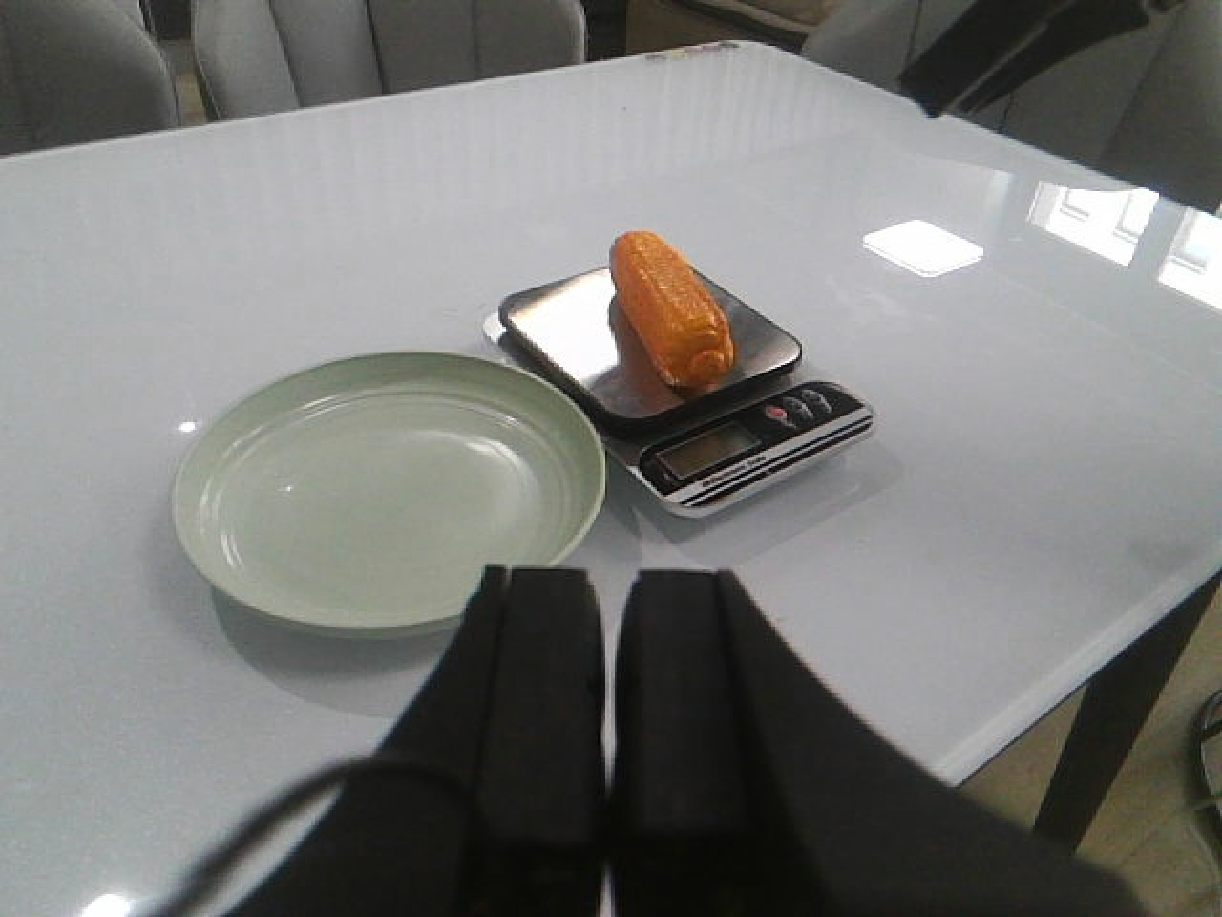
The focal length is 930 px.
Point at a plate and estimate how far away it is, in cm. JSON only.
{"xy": [350, 497], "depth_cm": 45.7}
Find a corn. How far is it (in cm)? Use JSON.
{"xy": [680, 325], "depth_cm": 47.2}
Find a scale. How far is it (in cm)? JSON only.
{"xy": [707, 447], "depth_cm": 47.7}
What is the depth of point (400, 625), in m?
0.372
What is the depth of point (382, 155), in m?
0.817
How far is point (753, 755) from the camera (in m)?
0.080
